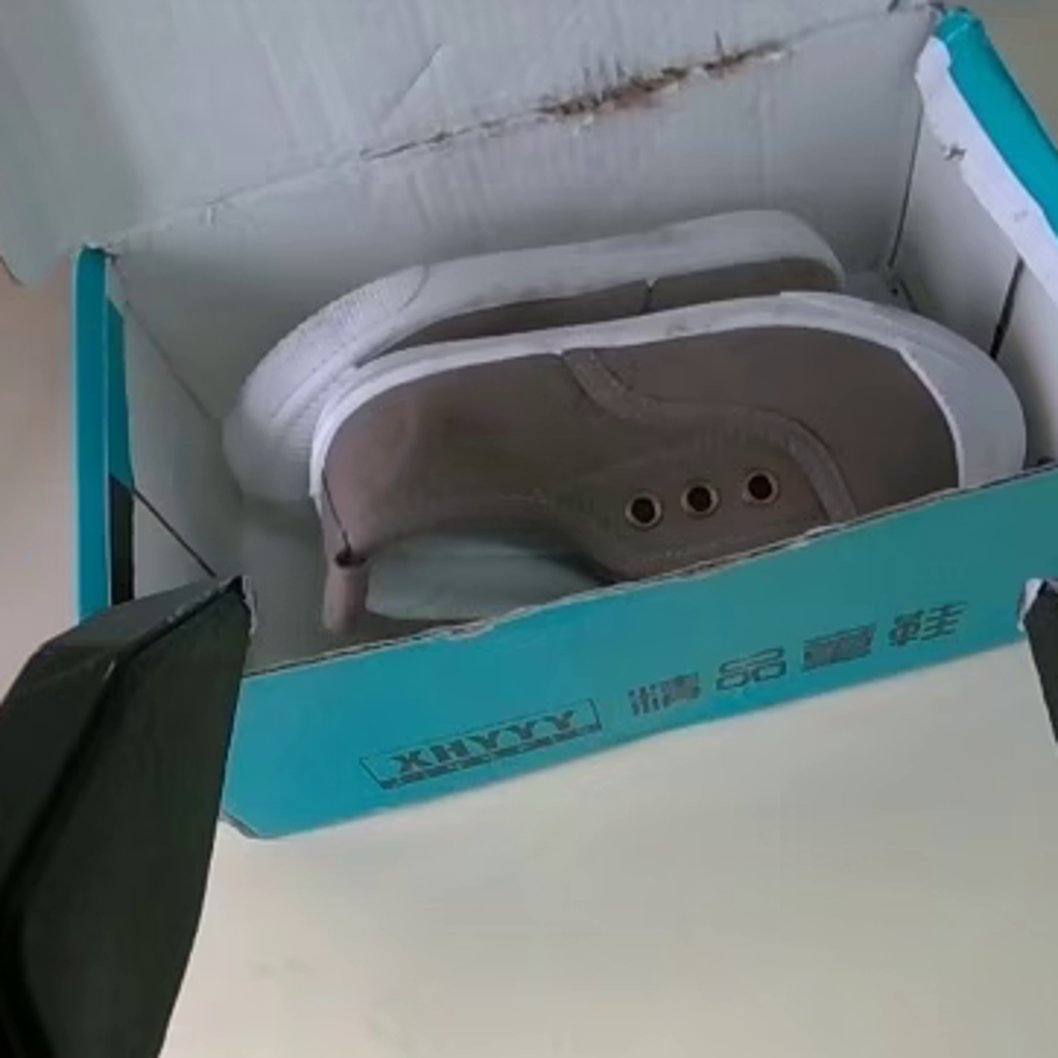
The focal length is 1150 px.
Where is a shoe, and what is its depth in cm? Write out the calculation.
Location: (705, 434)
Edges: (316, 499), (1004, 380)
Size in the image = √((1004 - 316)² + (499 - 380)²) = 698 px
Physical size ≈ 14.8 cm
Distance = focal length × physical size / size in the image = 1150 × 14.8 / 698 = 24.4 cm
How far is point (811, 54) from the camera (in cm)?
26.2
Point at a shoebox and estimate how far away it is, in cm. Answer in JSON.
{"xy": [244, 83], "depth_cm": 25.2}
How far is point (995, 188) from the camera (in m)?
0.25
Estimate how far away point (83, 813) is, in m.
0.07
